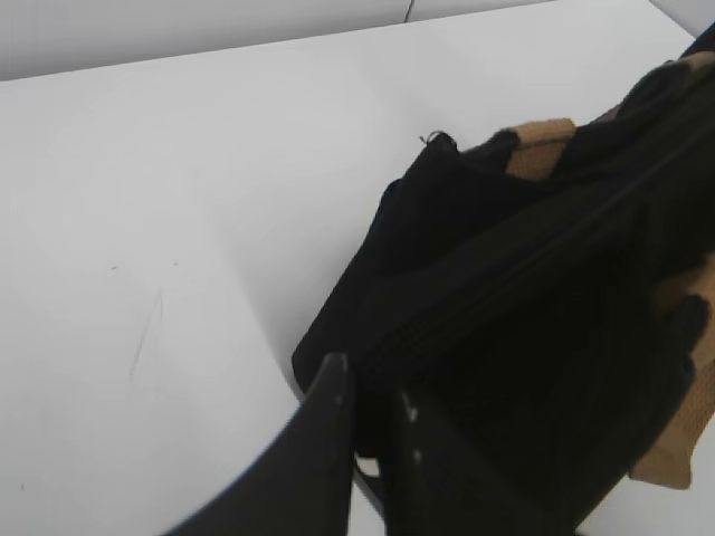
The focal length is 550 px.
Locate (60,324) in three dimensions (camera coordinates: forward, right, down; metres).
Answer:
(0.296, -0.160, 0.038)

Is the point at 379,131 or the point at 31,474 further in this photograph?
the point at 379,131

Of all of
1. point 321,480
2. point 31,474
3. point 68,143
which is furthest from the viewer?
point 68,143

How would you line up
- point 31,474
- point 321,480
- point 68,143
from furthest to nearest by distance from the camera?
point 68,143 → point 31,474 → point 321,480

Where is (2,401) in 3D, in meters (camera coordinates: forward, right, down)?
(0.269, -0.174, 0.072)

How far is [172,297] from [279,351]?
70 millimetres

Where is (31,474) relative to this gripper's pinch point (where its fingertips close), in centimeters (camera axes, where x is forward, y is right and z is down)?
(13.5, -15.4, 7.0)

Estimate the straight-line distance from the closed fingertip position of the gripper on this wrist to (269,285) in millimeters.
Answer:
232

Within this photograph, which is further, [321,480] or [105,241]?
[105,241]

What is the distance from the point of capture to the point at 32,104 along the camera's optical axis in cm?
37.1

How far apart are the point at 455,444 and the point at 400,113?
16.21 inches

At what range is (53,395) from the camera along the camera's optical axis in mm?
275

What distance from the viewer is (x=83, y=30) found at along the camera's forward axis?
409 millimetres

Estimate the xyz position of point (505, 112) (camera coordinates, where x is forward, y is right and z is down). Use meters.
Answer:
(0.503, 0.132, -0.128)

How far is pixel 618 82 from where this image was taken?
22.73 inches

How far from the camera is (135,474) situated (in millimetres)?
264

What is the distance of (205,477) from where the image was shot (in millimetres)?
270

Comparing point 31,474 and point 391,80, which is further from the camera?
point 391,80

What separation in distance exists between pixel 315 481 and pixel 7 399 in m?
0.262

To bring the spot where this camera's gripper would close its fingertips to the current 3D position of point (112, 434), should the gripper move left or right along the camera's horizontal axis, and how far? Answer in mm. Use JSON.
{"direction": "left", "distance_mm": 124}

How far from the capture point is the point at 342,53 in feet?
1.610

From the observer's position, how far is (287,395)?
30.6 cm

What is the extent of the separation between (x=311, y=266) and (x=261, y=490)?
291 mm

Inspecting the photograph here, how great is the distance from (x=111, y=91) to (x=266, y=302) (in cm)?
19.8

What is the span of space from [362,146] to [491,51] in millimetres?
209

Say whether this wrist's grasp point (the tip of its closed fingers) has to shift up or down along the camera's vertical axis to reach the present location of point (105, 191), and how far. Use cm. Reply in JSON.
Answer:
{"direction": "up", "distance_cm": 7.1}

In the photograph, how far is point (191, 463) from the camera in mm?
272
